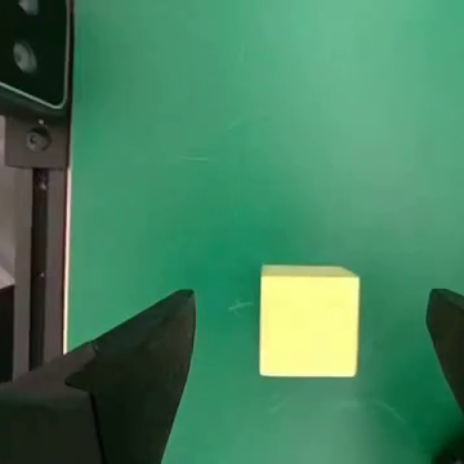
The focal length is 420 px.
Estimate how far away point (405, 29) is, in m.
0.157
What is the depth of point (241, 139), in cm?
16.0
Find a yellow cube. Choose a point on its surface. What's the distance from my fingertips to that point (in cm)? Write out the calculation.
Where the fingertips would meet: at (312, 304), depth ≈ 10.9 cm
Yellow cube: at (307, 321), depth ≈ 12.8 cm
Forward = object depth − fingertip depth = 12.8 − 10.9 = 1.9 cm
Right of the fingertips ≈ 0.0 cm
Down from the fingertips ≈ 0.9 cm
Straight-line distance = √(forward² + right² + down²) = √(1.9² + 0.0² + 0.9²) = 2.1 cm
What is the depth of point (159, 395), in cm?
8.0
